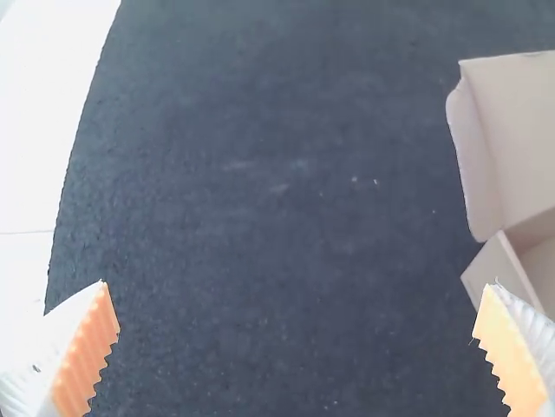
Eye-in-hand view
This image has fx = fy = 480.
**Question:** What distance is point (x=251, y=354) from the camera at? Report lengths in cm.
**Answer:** Looks like 35.6 cm.

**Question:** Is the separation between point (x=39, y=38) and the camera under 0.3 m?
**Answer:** no

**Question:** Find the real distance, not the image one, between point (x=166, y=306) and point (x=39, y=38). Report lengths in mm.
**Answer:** roughly 469 mm

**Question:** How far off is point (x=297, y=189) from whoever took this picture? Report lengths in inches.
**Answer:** 17.0 in from the camera.

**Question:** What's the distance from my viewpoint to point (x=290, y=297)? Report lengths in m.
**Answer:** It's roughly 0.381 m from the lens.

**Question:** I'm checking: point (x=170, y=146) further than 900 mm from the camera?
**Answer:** no

